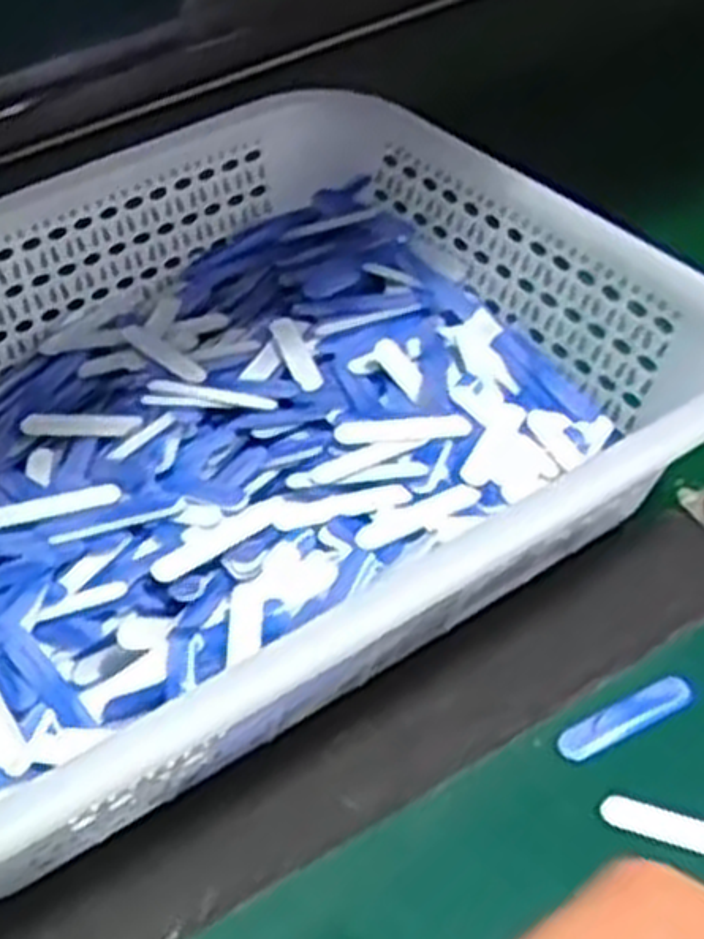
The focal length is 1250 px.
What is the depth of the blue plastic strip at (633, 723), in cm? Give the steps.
Endpoints: (558, 753), (690, 684)
Actual span ~ 4.9 cm
Apparent span = sqrt((690 - 558)**2 + (753 - 684)**2) = 149 px
Depth = focal length * actual span / apparent span = 1250 * 4.9 / 149 = 41.1 cm
